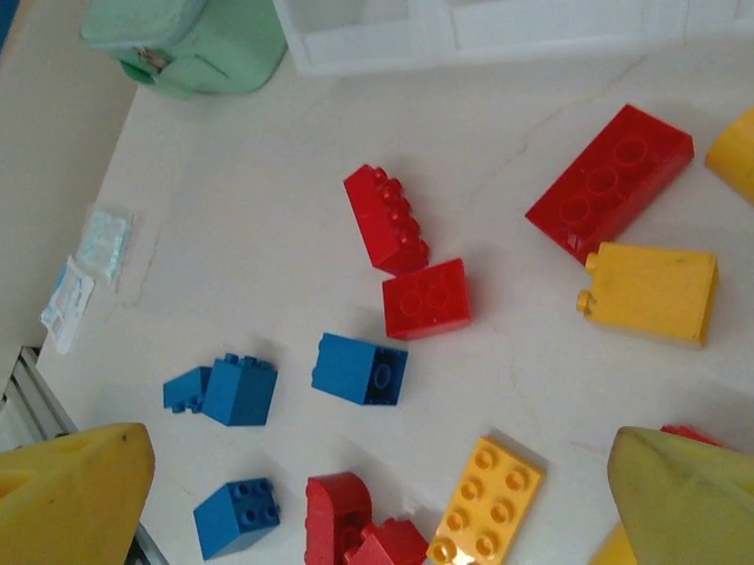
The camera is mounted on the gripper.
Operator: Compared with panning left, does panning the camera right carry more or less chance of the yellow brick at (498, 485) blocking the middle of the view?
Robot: More
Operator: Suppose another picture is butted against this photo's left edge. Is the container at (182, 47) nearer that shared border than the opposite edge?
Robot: Yes
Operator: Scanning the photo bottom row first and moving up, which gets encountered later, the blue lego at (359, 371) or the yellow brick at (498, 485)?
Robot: The blue lego
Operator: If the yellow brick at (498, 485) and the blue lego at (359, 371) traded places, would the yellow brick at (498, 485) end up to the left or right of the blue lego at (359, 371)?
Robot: Left
